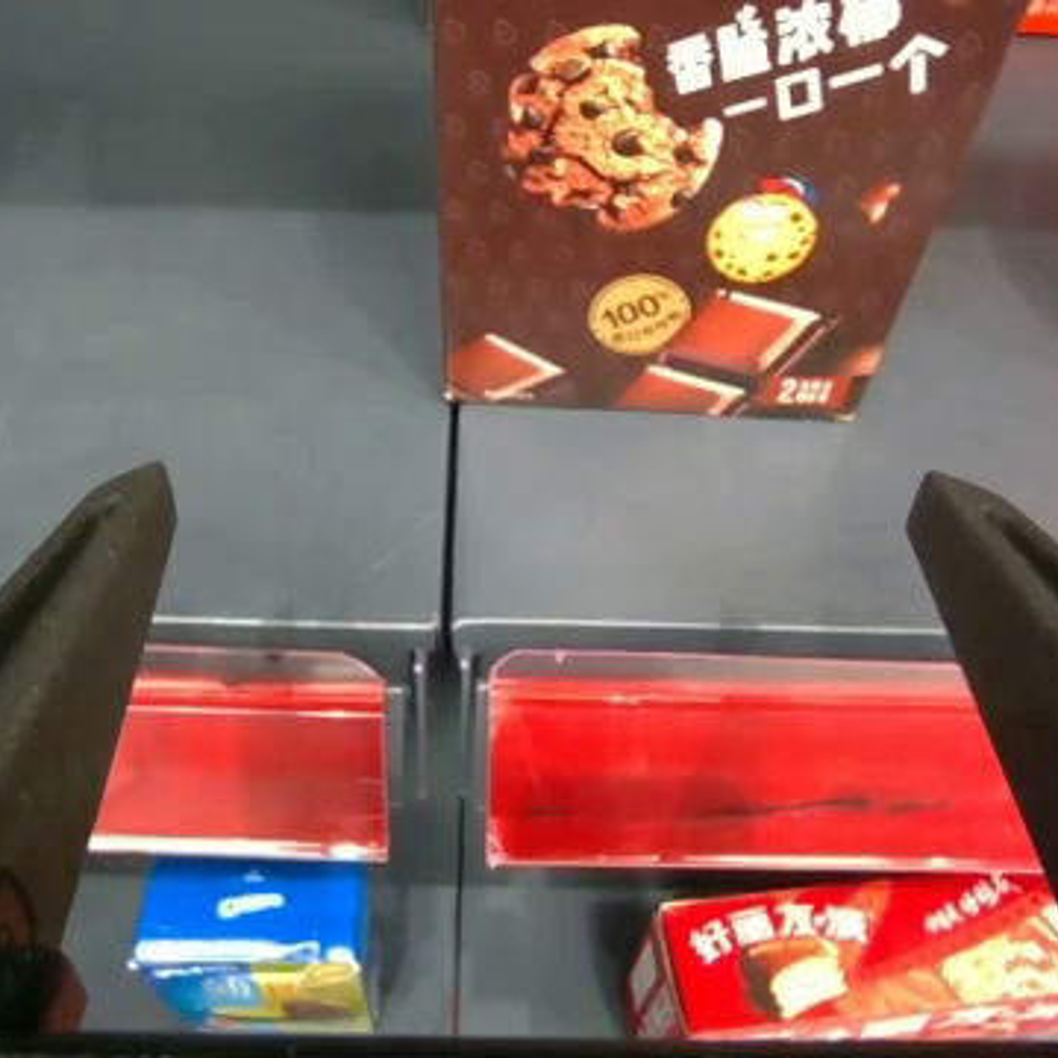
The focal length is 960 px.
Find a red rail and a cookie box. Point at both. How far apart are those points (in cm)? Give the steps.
Red rail: pixel (721, 765), depth ≈ 17.9 cm
Cookie box: pixel (721, 192), depth ≈ 17.7 cm
Gap across the image ≈ 10.6 cm
Depth gap = 17.9 - 17.7 = 0.2 cm
Straight-line distance = √(gap across the image² + depth gap²) = √(10.6² + 0.2²) = 10.6 cm
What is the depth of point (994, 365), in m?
0.231
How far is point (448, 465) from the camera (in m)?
0.210
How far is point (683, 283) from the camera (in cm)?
19.2
